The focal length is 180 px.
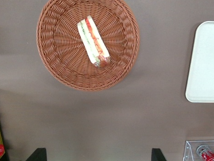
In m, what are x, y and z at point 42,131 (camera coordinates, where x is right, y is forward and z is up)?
(-0.238, 0.658, -0.189)

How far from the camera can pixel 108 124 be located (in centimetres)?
64.7

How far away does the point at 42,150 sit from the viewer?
13.9 centimetres

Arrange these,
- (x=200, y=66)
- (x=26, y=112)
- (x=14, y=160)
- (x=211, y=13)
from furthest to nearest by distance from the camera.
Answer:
(x=14, y=160), (x=26, y=112), (x=200, y=66), (x=211, y=13)

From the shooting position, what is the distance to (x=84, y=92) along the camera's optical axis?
0.615 metres

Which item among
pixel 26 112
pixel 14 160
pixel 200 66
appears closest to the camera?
pixel 200 66

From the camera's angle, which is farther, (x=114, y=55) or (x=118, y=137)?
(x=118, y=137)

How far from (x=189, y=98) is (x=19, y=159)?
68.9 centimetres

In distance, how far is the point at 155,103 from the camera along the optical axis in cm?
62.3

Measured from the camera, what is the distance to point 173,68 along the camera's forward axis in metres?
0.589

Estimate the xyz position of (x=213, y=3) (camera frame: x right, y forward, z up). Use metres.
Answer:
(0.319, 0.537, 0.230)

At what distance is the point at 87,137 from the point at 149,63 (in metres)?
0.355

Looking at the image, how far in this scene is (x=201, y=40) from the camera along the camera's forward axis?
563mm

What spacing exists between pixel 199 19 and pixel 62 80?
462 millimetres

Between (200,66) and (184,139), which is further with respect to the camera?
(184,139)

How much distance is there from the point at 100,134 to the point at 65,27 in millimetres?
392

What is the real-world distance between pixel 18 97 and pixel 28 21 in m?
0.253

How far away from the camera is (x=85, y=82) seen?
22.68 inches

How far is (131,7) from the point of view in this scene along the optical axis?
545 mm

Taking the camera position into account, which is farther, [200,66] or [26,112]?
[26,112]

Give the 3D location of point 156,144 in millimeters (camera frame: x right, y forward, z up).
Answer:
(194, 668, -249)

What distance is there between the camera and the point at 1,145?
0.624 metres

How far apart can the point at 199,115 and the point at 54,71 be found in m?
0.530
